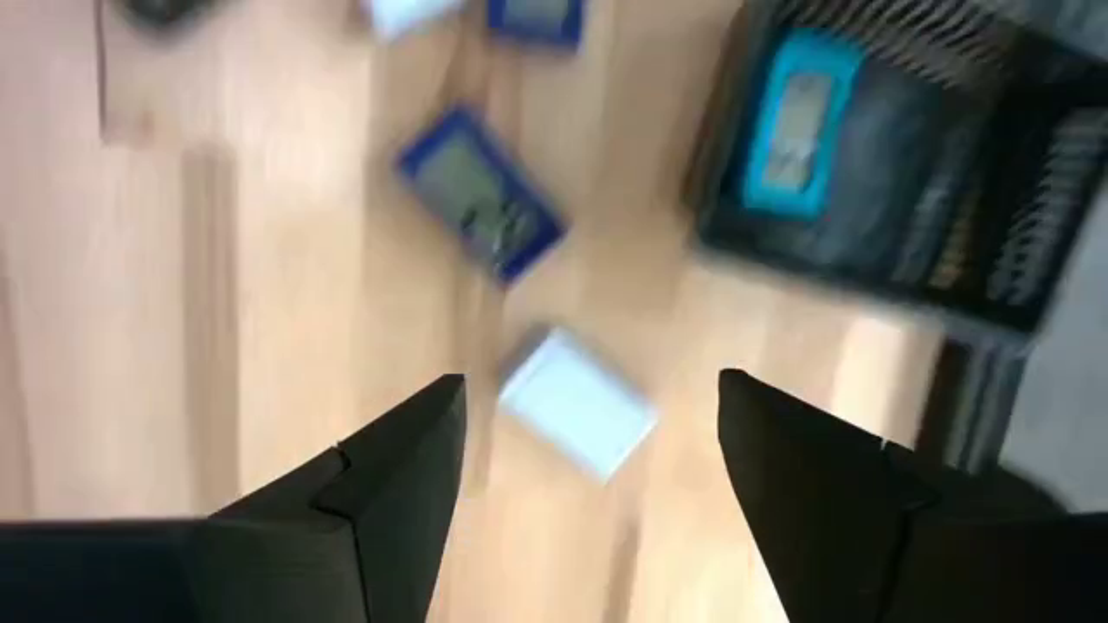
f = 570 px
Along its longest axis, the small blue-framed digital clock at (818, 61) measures 6.9 cm.
